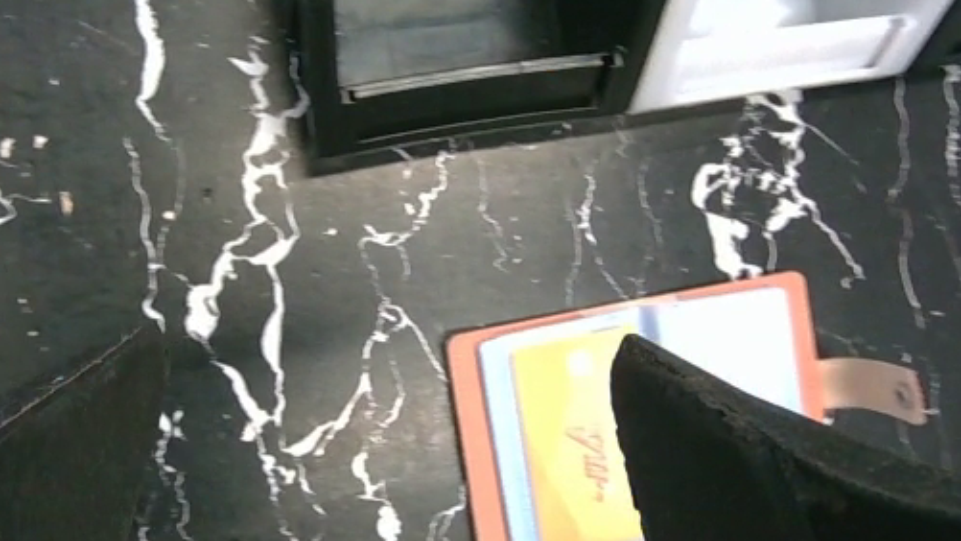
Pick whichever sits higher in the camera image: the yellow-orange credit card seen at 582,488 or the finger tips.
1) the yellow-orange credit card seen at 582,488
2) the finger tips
2)
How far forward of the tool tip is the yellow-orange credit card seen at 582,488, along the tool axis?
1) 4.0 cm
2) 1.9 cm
1)
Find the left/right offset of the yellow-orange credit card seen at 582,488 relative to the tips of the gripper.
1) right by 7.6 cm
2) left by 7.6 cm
1)
